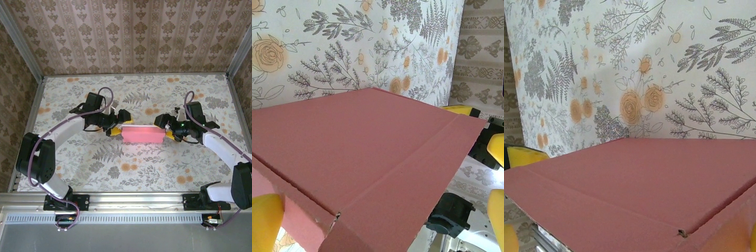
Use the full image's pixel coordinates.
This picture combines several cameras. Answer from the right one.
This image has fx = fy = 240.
Query: For a student exercise: find the displacement, in the gripper frame, from the fingertips to the box near (640, 192). A rough figure will do. Answer in a sentence.
Result: From the current fingertip position, the box near (640, 192) is reached by moving 0 centimeters to the right, 0 centimeters up and 2 centimeters forward.
